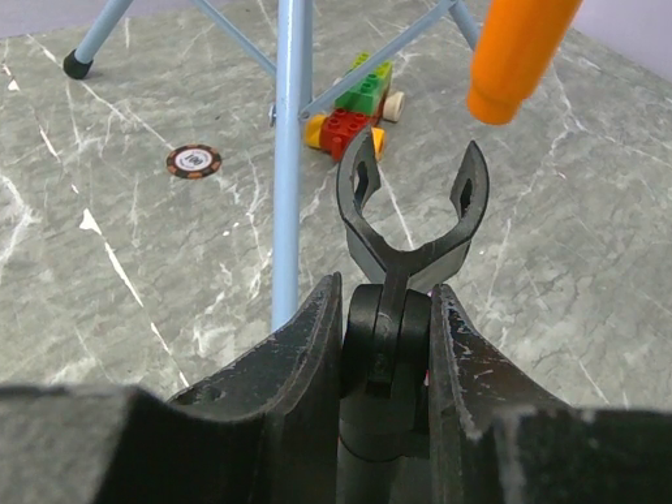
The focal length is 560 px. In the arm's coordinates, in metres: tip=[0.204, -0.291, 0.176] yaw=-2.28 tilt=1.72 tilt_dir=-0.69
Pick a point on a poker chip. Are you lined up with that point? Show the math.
Poker chip: pixel (193, 162)
Going straight down, the gripper lands at: (393, 293)
Offset right in the image ≈ -0.146 m
Offset up in the image ≈ 0.252 m
Image right, in the arm's axes = (cos(yaw), sin(yaw)) = (cos(-2.28), sin(-2.28)) = (-0.651, -0.759)
Image up, in the arm's axes = (-sin(yaw), cos(yaw)) = (0.759, -0.651)
Move = offset right × image right + offset up × image up = -0.146 × (-0.651, -0.759) + 0.252 × (0.759, -0.651) = (0.286, -0.053) m
New position = tip + move = (0.204, -0.291) + (0.286, -0.053) = (0.490, -0.344) m
Distance to move = √(0.286² + (-0.053)²) = 0.291 m
Lined up (within 0.02 m)? 0.291 ≥ 0.02, so no
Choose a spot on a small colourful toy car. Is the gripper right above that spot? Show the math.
Small colourful toy car: pixel (370, 103)
Going straight down, the gripper lands at: (393, 293)
Offset right in the image ≈ -0.016 m
Offset up in the image ≈ 0.305 m
Image right, in the arm's axes = (cos(yaw), sin(yaw)) = (cos(-2.28), sin(-2.28)) = (-0.651, -0.759)
Image up, in the arm's axes = (-sin(yaw), cos(yaw)) = (0.759, -0.651)
Move = offset right × image right + offset up × image up = -0.016 × (-0.651, -0.759) + 0.305 × (0.759, -0.651) = (0.242, -0.186) m
New position = tip + move = (0.204, -0.291) + (0.242, -0.186) = (0.446, -0.477) m
Distance to move = √(0.242² + (-0.186)²) = 0.305 m
Lined up (within 0.02 m)? 0.305 ≥ 0.02, so no
